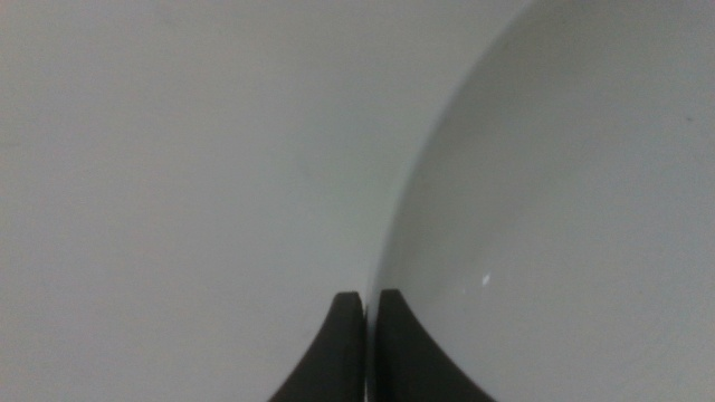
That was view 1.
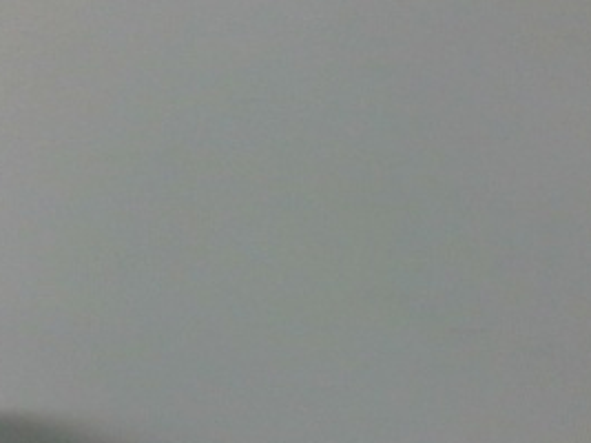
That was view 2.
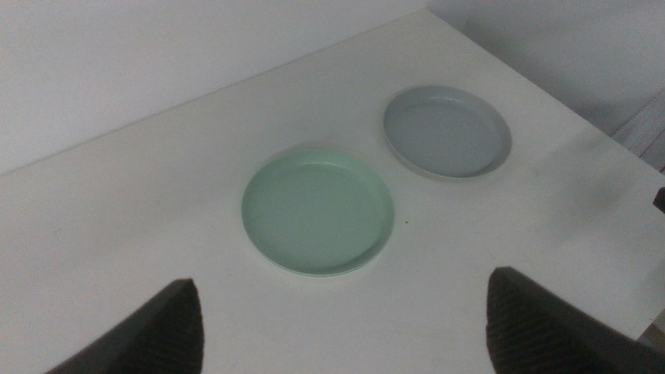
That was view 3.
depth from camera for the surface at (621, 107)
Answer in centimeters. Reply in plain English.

I'd estimate 82.4cm.

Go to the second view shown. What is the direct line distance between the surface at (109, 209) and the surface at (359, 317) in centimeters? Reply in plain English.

That's roughly 9.1cm.

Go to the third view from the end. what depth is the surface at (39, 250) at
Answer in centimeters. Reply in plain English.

Depth: 18.6cm.

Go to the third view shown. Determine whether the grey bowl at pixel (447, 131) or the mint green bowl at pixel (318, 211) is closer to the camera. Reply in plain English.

The mint green bowl is closest.

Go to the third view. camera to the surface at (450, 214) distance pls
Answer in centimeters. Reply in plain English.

It's roughly 60.9cm from the lens.

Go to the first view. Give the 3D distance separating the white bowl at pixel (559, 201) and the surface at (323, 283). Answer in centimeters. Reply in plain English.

Looks like 9.7cm.

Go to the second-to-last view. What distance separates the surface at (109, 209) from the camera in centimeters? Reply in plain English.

Roughly 33.6cm.

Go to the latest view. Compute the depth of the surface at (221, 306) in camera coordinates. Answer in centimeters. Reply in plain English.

Looks like 51.0cm.

